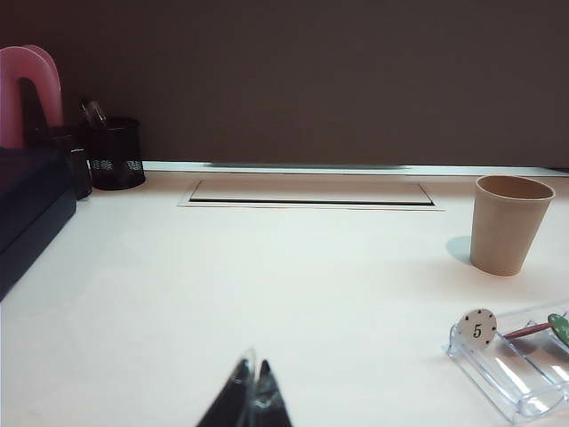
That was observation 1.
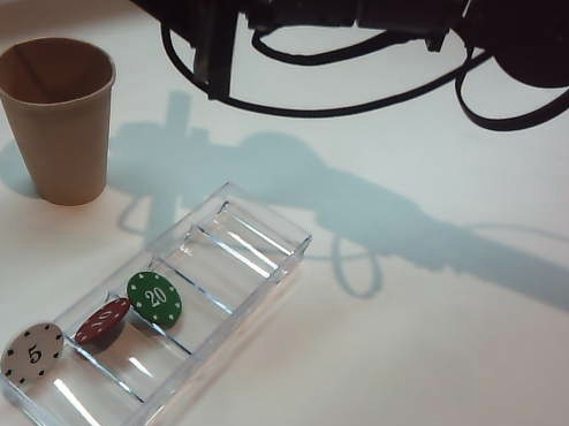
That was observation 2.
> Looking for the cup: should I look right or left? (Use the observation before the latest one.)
Right.
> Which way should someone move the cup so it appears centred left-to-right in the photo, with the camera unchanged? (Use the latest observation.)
Right.
